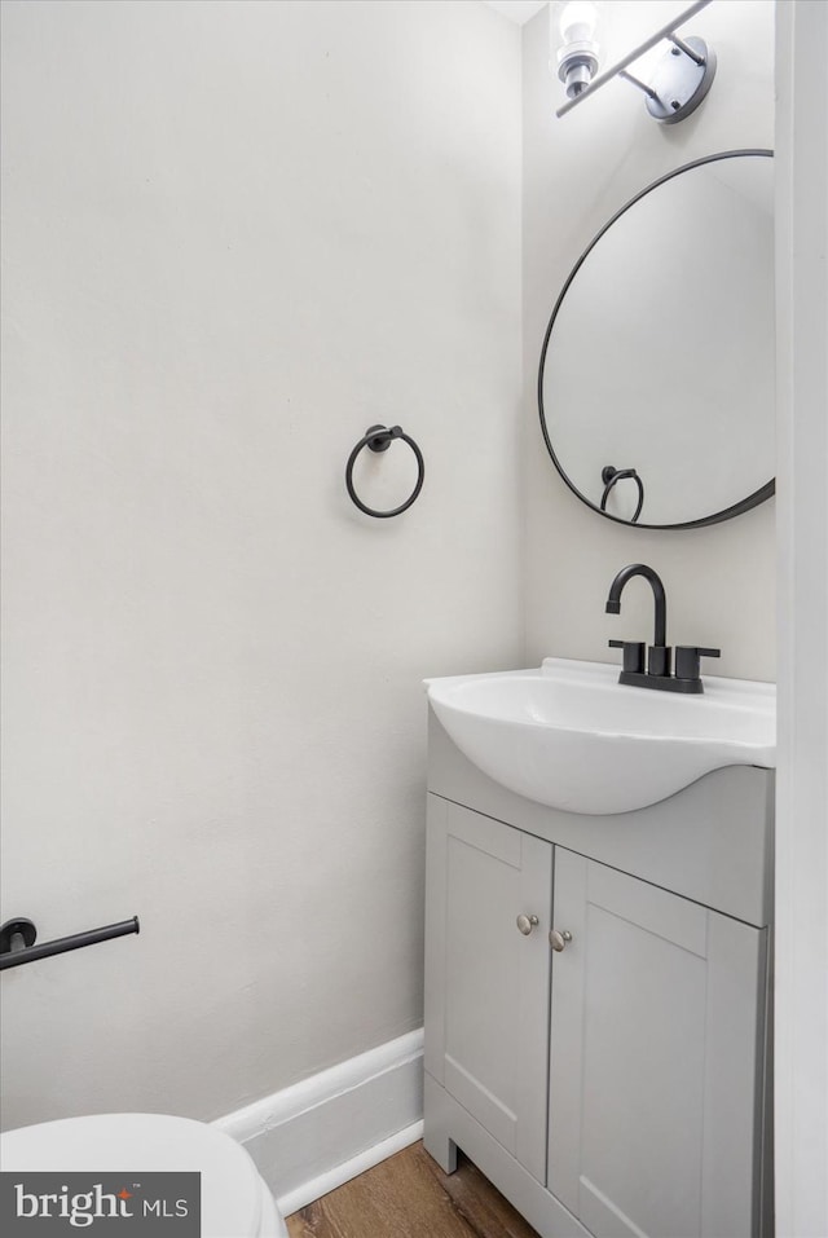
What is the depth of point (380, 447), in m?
1.351
